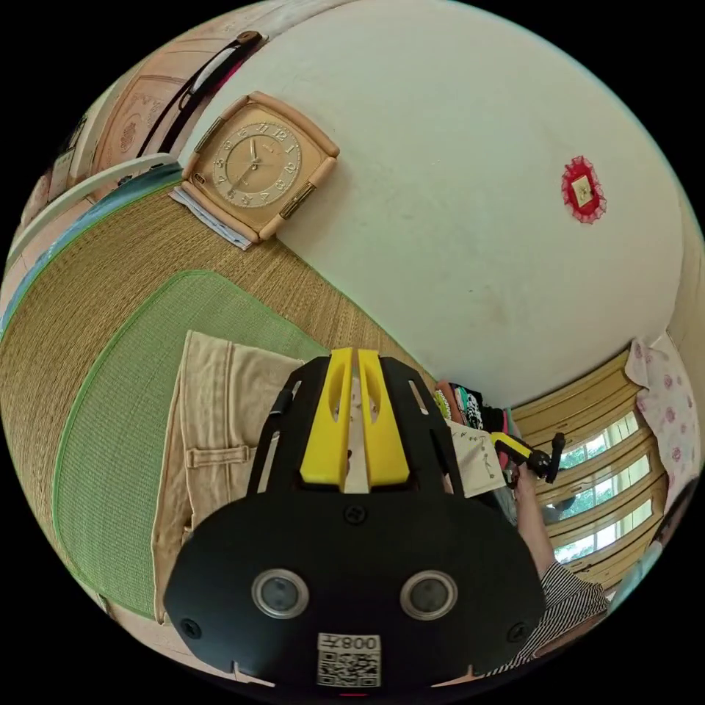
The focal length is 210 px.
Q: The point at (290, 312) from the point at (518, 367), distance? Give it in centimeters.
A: The 3D distance between the point at (290, 312) and the point at (518, 367) comes to 121.1 centimeters.
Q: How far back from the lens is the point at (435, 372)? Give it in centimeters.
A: The point at (435, 372) has a depth from the camera of 108.5 centimeters.
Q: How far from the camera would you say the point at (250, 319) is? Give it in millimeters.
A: Measured from the camera, the point at (250, 319) is 420 millimeters away.
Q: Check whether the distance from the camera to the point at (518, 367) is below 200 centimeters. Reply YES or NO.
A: YES
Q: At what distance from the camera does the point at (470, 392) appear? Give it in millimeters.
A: The camera is separated from the point at (470, 392) by 973 millimeters.
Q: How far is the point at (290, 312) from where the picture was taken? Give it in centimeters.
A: Looking through the camera, the point at (290, 312) is about 52.0 centimeters away.
